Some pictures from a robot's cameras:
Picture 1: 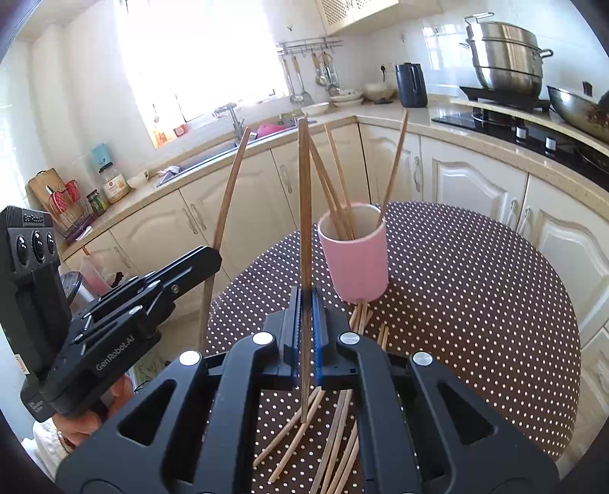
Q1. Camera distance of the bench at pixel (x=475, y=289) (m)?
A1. 0.251 meters

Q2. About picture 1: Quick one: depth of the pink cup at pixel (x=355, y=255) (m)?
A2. 0.247 meters

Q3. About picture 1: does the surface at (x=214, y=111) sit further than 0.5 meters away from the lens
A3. yep

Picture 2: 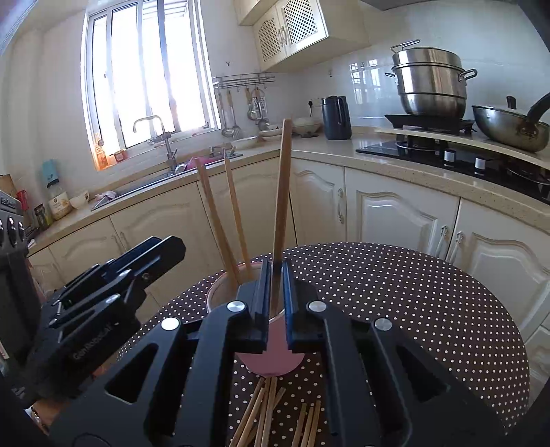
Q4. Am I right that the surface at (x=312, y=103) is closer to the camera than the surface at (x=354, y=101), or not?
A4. nope

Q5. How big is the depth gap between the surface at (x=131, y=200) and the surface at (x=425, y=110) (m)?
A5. 0.228 meters

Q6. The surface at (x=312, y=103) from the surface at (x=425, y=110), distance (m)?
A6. 1.113 meters

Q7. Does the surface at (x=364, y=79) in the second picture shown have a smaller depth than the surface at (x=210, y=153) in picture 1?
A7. yep

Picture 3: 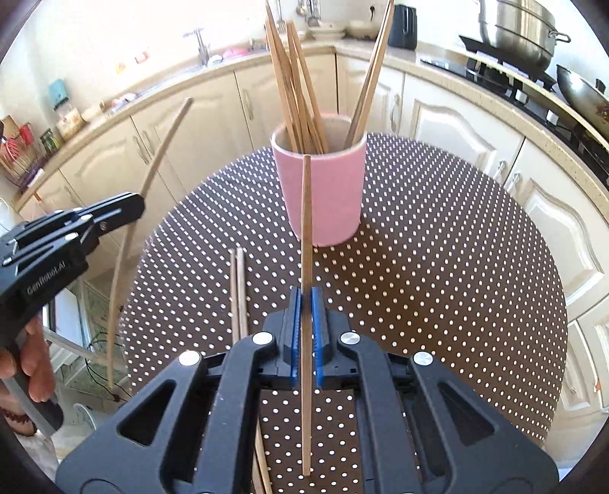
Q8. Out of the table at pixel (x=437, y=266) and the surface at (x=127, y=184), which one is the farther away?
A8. the surface at (x=127, y=184)

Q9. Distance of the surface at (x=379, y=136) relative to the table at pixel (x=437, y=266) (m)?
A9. 0.256 meters

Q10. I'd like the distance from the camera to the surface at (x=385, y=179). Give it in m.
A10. 0.297 meters

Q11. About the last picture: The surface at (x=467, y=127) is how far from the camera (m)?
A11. 0.437 meters

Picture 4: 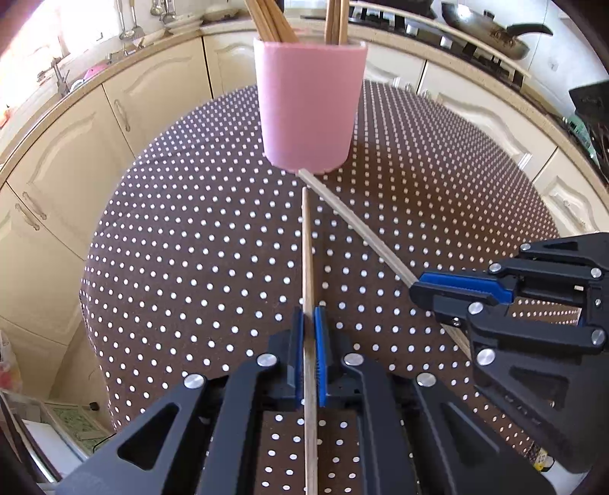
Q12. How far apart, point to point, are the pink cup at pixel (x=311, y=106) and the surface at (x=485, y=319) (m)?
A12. 0.151 meters

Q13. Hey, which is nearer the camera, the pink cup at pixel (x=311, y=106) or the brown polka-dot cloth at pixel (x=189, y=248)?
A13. the pink cup

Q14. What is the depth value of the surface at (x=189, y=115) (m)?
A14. 0.243 meters

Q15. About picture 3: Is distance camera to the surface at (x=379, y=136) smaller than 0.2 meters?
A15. nope

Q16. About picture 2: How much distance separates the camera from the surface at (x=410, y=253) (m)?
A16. 0.309 meters

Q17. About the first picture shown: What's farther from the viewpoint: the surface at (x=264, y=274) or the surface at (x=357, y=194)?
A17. the surface at (x=357, y=194)

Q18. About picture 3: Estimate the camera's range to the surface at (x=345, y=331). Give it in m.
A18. 0.084 meters

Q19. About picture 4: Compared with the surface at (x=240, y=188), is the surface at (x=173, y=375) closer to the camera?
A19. yep

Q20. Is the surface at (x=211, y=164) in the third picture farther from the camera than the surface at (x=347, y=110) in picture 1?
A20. nope

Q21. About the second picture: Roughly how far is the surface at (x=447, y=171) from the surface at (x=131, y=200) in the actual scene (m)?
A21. 1.067 meters

